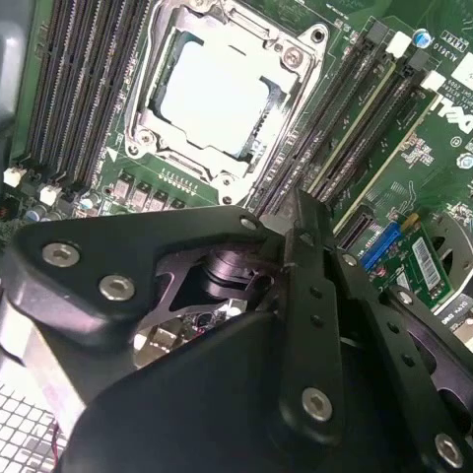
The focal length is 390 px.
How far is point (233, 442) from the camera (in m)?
0.059
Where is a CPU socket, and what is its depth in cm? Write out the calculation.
Location: (225, 81)
Edge pixels: (135, 78), (293, 119)
Apparent size = √((293 - 135)² + (119 - 78)²) = 163 px
Physical size ≈ 7.8 cm
Distance from the camera = focal length × physical size / apparent size = 390 × 7.8 / 163 = 18.7 cm
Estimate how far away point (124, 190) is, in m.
0.215
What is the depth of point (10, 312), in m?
0.070
